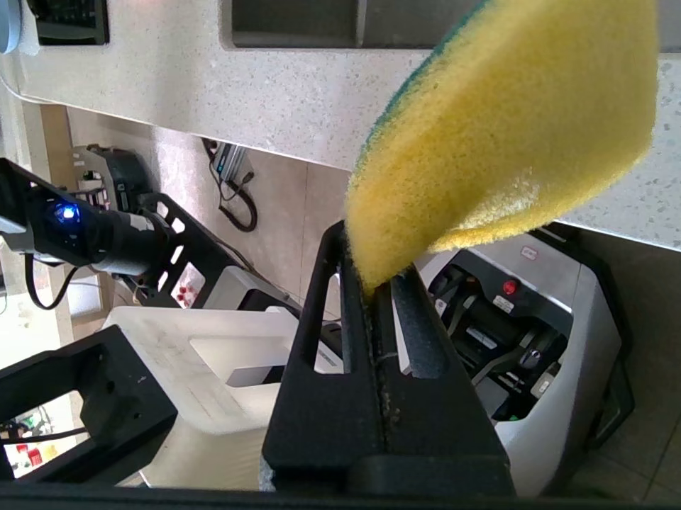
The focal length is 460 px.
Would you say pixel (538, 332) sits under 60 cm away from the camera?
Nope

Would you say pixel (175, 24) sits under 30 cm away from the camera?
Nope

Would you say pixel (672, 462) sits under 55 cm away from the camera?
Nope

